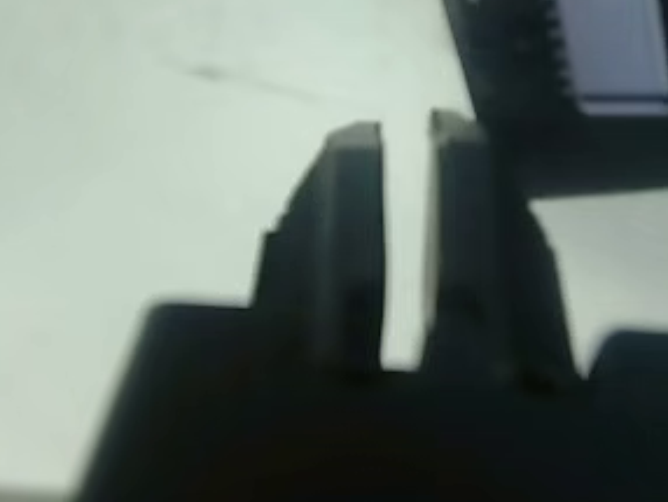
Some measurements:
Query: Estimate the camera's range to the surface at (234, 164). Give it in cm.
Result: It's roughly 16.1 cm from the lens.
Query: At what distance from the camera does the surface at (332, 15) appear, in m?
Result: I'd estimate 0.128 m.
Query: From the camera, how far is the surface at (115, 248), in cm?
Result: It's 19.7 cm away.
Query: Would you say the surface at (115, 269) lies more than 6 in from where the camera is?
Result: Yes
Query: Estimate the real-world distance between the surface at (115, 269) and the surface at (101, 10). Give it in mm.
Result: 77 mm or so.
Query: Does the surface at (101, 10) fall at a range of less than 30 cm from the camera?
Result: Yes
